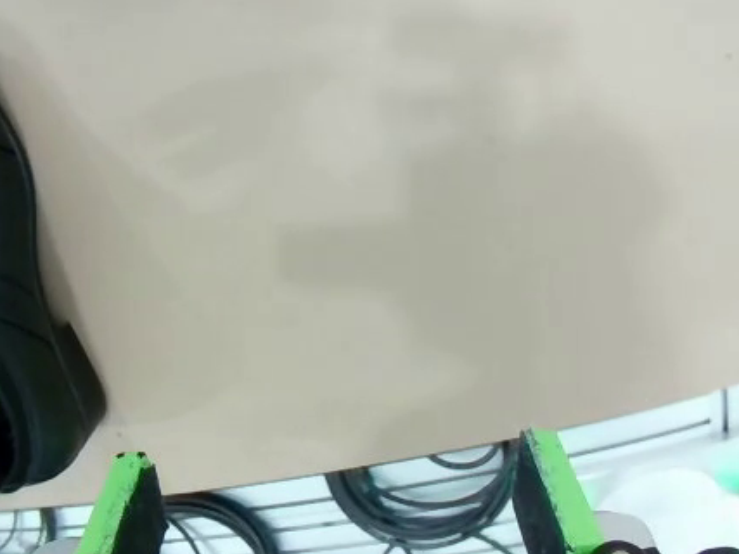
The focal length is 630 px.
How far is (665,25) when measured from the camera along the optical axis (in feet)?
0.884

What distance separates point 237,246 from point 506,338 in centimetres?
15.3

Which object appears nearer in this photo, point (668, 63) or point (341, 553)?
point (668, 63)

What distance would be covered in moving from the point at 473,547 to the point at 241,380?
0.325 meters

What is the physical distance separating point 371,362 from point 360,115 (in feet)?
0.440

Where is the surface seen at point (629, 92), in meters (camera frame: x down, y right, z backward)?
(-0.092, 0.128, -0.283)

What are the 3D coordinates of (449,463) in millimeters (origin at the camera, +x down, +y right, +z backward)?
(159, 70, -519)

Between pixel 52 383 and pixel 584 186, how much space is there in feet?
0.994

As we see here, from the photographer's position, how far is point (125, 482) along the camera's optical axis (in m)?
0.116

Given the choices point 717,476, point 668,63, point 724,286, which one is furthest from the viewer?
point 717,476

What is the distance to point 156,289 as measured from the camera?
1.143ft

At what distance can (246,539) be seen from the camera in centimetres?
56.9

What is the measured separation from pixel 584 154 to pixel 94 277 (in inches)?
11.17

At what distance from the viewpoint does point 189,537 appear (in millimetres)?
585

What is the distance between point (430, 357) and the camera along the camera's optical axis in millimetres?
339

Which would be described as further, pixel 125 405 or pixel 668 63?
pixel 125 405

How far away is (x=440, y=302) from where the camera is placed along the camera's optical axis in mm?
328

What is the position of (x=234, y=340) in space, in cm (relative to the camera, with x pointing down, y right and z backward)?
(3.6, -7.7, -35.2)

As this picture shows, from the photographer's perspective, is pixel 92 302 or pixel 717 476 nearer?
pixel 92 302

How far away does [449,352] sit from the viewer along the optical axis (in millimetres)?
336

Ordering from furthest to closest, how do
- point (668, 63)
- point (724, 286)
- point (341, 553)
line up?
point (341, 553)
point (724, 286)
point (668, 63)

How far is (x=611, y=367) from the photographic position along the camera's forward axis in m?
0.326

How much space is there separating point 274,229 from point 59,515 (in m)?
0.508
